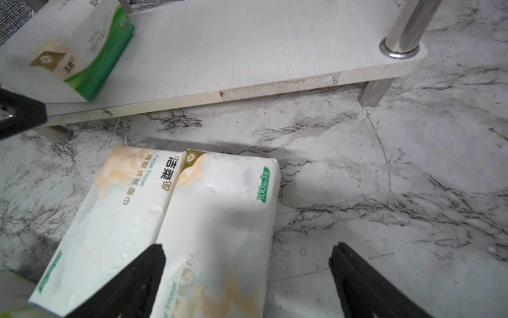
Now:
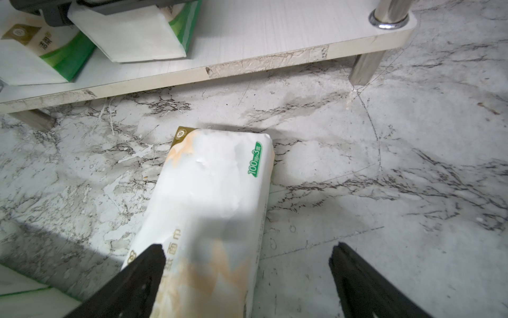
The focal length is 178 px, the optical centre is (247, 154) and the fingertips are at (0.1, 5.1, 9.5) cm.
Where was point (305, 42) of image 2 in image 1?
[316, 69]
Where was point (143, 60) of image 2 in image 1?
[159, 82]
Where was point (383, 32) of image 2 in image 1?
[394, 61]
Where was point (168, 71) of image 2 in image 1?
[183, 94]
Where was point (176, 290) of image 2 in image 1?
[190, 315]
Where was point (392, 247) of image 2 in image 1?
[402, 275]
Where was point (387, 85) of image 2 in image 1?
[396, 107]
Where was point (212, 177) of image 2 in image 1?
[222, 203]
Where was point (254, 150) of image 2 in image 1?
[263, 175]
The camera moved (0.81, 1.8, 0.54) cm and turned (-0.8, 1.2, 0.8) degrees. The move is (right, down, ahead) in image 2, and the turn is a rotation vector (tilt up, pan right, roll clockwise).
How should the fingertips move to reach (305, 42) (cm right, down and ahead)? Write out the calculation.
Same point in image 1: (316, 69)
Lens distortion: small, but non-square pixels can throw off triangulation
Depth ≈ 16.7 cm
Right of the camera ≈ 5.5 cm
Down from the camera ≈ -9.8 cm
From the fingertips = (right, down, depth) − fingertips = (5.5, -9.8, 16.7) − (0.1, 5.1, 9.5) = (5.4, -14.9, 7.2) cm
If I closed now, would that point be between the fingertips? no
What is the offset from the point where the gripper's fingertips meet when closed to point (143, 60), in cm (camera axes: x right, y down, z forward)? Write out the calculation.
Same point in image 1: (159, 82)
Lens distortion: small, but non-square pixels can throw off triangulation
Depth ≈ 19.6 cm
Right of the camera ≈ -11.4 cm
Down from the camera ≈ -9.6 cm
From the fingertips = (right, down, depth) − fingertips = (-11.4, -9.6, 19.6) − (0.1, 5.1, 9.5) = (-11.5, -14.7, 10.1) cm
If I closed now, would that point be between the fingertips? no
